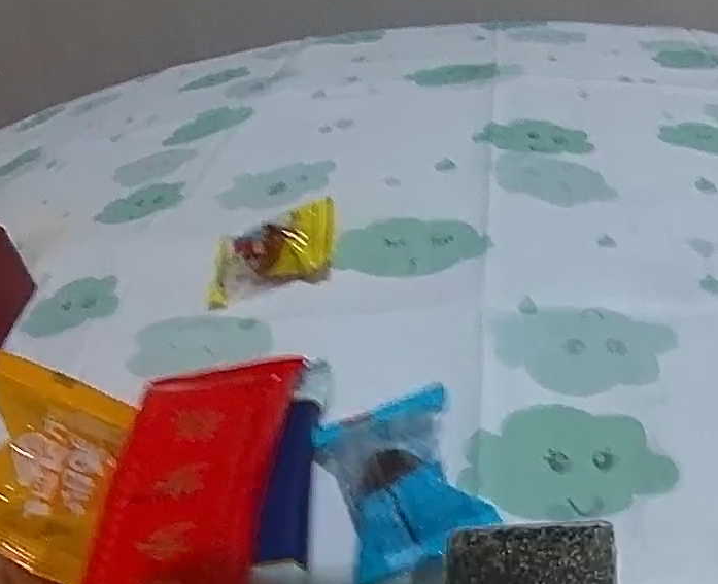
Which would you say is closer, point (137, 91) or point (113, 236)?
point (113, 236)

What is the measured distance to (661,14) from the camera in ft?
3.408

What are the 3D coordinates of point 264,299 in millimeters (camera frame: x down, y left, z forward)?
(2, 41, 276)

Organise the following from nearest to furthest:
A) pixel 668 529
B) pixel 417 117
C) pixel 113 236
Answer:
pixel 668 529 < pixel 113 236 < pixel 417 117

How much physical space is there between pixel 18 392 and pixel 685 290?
0.250m

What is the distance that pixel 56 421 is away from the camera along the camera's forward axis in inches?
7.38

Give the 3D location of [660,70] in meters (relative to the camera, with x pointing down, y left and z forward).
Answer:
(-0.179, -0.206, 0.417)

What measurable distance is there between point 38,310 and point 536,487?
0.924 ft

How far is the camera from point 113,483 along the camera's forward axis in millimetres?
178

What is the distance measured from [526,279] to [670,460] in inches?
3.94

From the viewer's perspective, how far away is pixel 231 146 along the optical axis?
0.413m

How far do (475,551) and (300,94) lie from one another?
0.412 m

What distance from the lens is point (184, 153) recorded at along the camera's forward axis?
1.393 ft

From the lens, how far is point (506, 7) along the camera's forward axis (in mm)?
1109

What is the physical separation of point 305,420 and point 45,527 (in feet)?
0.297

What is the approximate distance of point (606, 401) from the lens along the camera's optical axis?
19.7 cm

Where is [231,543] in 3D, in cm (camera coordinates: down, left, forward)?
(6.2, 3.6, 15.4)

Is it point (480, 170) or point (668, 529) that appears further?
point (480, 170)

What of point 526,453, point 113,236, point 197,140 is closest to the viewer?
point 526,453

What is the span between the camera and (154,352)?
26.7 centimetres

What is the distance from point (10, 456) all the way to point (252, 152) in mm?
264

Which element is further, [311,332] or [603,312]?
[311,332]

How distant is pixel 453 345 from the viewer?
9.07 inches
